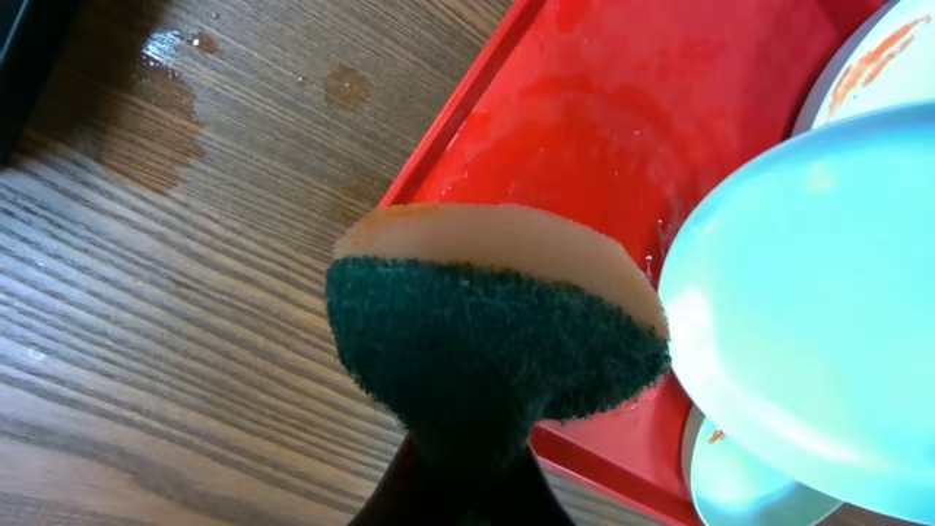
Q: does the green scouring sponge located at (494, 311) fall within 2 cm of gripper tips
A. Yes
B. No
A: B
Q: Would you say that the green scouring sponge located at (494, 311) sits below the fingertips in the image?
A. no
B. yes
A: A
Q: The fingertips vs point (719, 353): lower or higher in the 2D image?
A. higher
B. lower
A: B
